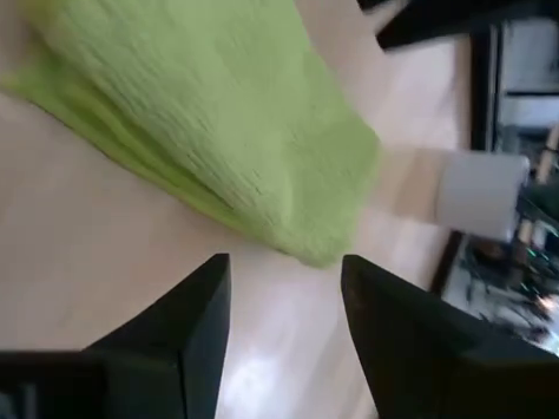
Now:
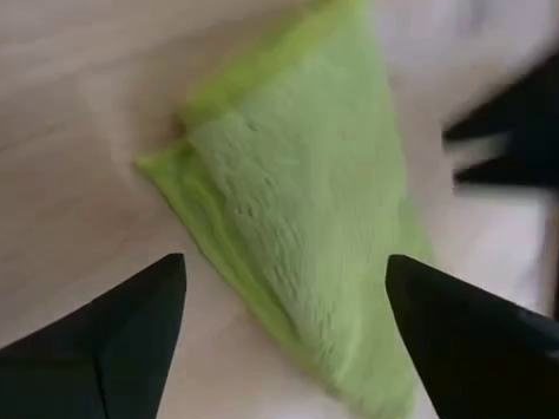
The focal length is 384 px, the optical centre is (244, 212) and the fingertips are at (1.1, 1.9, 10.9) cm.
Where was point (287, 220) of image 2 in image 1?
[183, 103]
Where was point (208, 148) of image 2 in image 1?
[69, 44]
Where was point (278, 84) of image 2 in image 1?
out of view
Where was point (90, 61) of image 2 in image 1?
out of view
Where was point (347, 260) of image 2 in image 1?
[260, 128]
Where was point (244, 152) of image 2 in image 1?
[110, 40]
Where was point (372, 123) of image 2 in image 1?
out of view
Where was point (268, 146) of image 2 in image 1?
[134, 28]
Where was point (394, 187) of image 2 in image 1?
[298, 42]
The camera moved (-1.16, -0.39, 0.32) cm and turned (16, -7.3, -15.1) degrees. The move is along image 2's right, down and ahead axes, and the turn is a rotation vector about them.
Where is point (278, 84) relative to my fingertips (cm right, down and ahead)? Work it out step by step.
In image 1: out of view, so can't triangulate
Depth ~ 12.2 cm
Right of the camera = (x - centre x) * depth / focal length = (278 - 244) * 12.2 / 384 = 1.1 cm
Down from the camera = (y - centre y) * depth / focal length = (84 - 212) * 12.2 / 384 = -4.1 cm
From the fingertips = (right, down, depth) - fingertips = (1.1, -4.1, 12.2) - (1.1, 1.9, 10.9) = (0.0, -6.0, 1.3) cm
Would the fingertips close on that exact spot? no
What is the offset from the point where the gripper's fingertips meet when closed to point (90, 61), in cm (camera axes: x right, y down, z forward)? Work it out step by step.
In image 1: out of view, so can't triangulate
Depth ~ 9.5 cm
Right of the camera = (x - centre x) * depth / focal length = (90 - 244) * 9.5 / 384 = -3.8 cm
Down from the camera = (y - centre y) * depth / focal length = (61 - 212) * 9.5 / 384 = -3.7 cm
From the fingertips = (right, down, depth) - fingertips = (-3.8, -3.7, 9.5) - (1.1, 1.9, 10.9) = (-4.9, -5.6, -1.4) cm
Would the fingertips close on that exact spot? no
